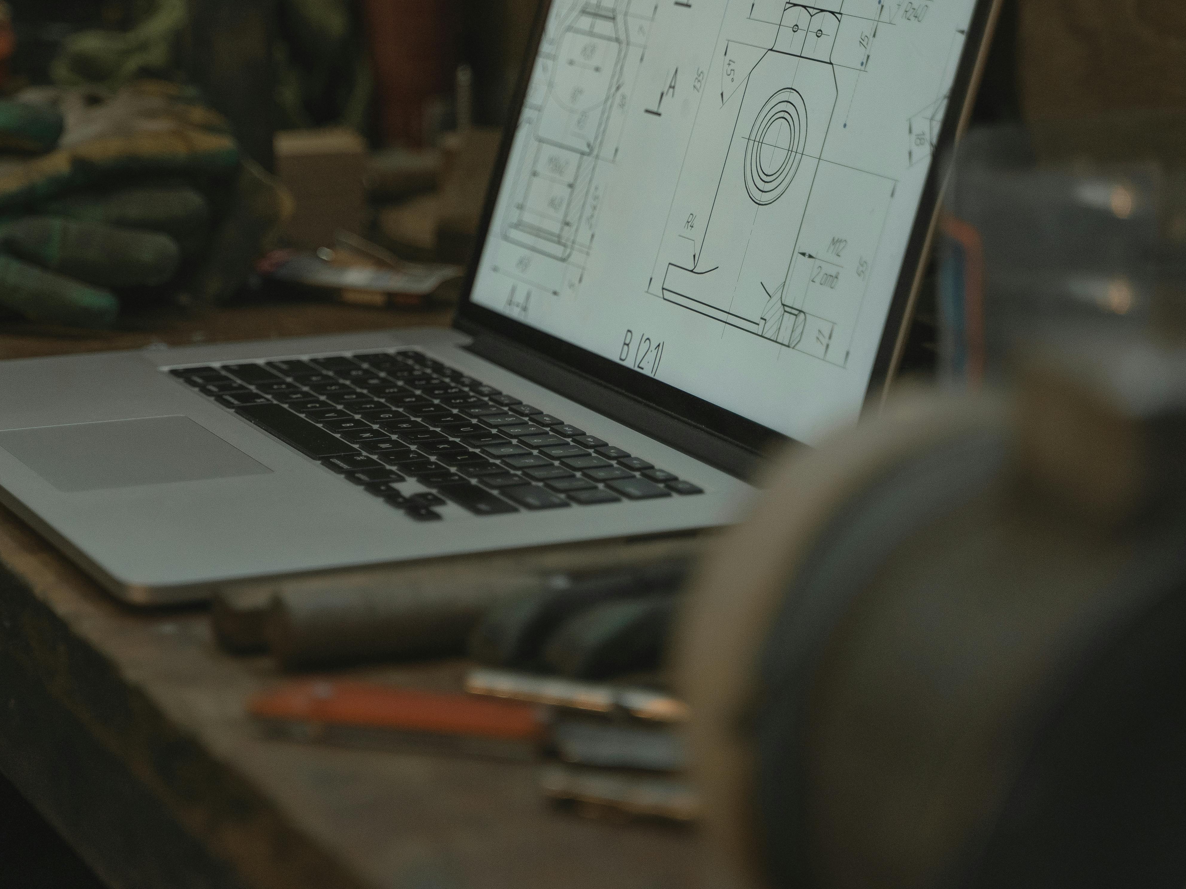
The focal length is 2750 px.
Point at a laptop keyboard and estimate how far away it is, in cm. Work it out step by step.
Location: (429, 436)
Edge pixels: (168, 371), (700, 491)
Span in the image = sqrt((700 - 168)^2 + (491 - 371)^2) = 545 px
True span ≈ 19.8 cm
Depth = focal length * true span / span in the image = 2750 * 19.8 / 545 = 99.9 cm
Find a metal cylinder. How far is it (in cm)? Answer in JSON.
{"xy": [236, 50], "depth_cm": 134.5}
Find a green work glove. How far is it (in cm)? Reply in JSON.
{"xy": [71, 250], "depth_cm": 117.7}
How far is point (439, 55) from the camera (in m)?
1.62
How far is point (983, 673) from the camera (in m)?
0.66
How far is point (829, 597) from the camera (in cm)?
67.9
